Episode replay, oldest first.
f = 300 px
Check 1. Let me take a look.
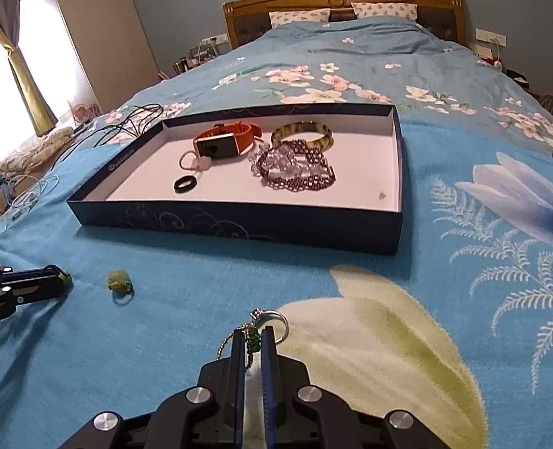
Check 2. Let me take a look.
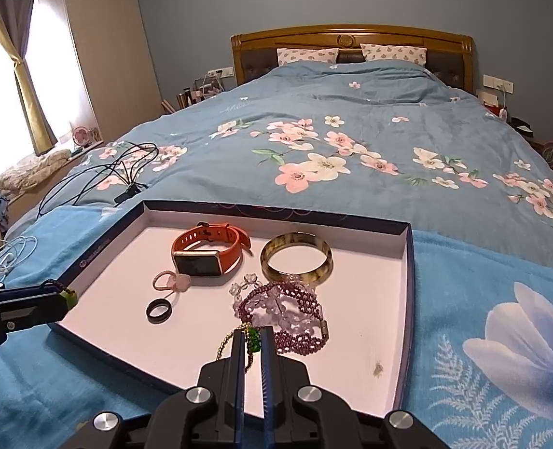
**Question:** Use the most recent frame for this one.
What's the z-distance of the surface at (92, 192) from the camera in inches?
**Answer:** 29

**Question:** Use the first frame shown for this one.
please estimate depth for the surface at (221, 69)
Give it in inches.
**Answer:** 46

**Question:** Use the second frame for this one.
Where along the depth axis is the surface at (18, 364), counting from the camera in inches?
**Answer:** 7

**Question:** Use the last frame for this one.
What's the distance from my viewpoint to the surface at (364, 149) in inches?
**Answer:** 27

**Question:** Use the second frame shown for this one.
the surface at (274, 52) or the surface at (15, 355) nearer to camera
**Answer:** surface at (15, 355)

